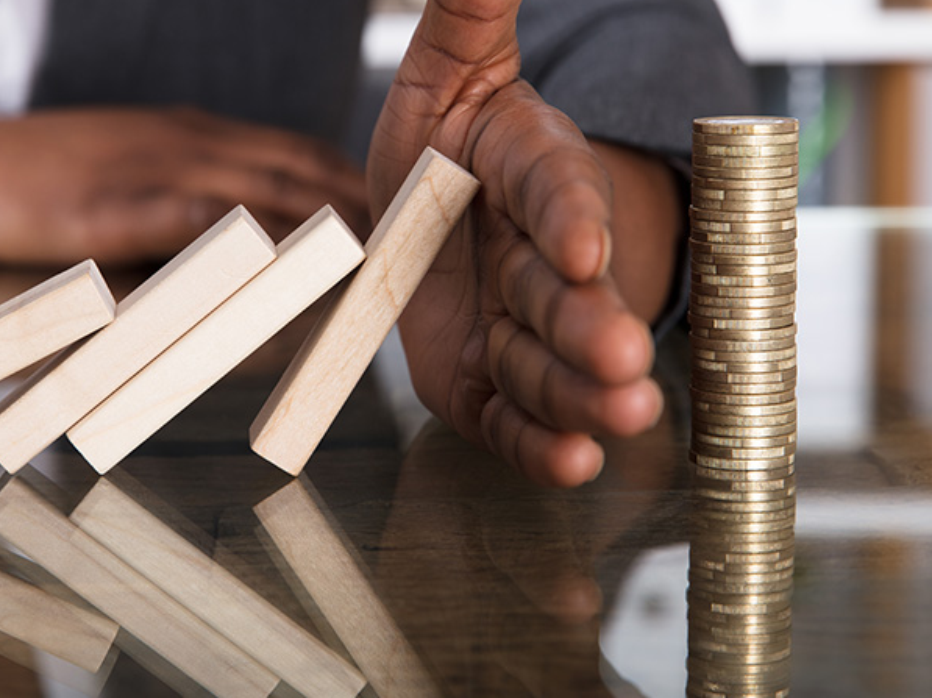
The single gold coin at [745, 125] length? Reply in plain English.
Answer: The true length of the single gold coin at [745, 125], not its pixel size, is 2.2 centimeters.
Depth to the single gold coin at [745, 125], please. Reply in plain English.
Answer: The z-distance from the camera to the single gold coin at [745, 125] is 40.6 centimeters.
